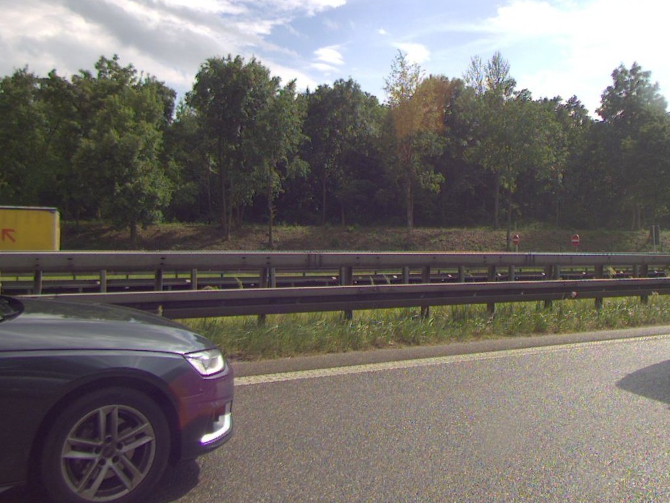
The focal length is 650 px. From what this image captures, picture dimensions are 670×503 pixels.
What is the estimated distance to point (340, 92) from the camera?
225 feet

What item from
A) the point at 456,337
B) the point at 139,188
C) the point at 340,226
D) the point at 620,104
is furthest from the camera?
the point at 620,104

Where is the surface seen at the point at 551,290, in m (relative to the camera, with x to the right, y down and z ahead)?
(3.53, 0.60, 10.60)

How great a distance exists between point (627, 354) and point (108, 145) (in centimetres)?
4349

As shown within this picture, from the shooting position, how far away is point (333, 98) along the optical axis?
69.1m

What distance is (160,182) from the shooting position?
48.2 m

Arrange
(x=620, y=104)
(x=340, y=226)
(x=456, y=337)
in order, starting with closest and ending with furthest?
1. (x=456, y=337)
2. (x=340, y=226)
3. (x=620, y=104)

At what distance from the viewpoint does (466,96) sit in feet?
228

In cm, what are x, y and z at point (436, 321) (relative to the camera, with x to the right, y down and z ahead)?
(142, 94, 914)

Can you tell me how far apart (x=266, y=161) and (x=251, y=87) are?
21.0 feet

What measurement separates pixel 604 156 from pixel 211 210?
43.6m

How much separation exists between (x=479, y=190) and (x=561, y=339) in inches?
2837

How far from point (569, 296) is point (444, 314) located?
9.18ft

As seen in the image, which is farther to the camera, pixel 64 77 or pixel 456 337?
pixel 64 77

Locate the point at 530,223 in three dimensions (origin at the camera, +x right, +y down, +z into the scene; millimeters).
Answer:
(22013, -3072, 73302)

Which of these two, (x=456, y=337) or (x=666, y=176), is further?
(x=666, y=176)

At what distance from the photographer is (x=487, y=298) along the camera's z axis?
33.1ft

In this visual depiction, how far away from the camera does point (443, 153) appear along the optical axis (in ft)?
237

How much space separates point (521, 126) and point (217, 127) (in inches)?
1088

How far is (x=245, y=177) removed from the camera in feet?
181

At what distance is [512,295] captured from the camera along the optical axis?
1010 cm

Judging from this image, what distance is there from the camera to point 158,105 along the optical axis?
162 feet

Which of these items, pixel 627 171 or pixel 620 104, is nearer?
pixel 627 171
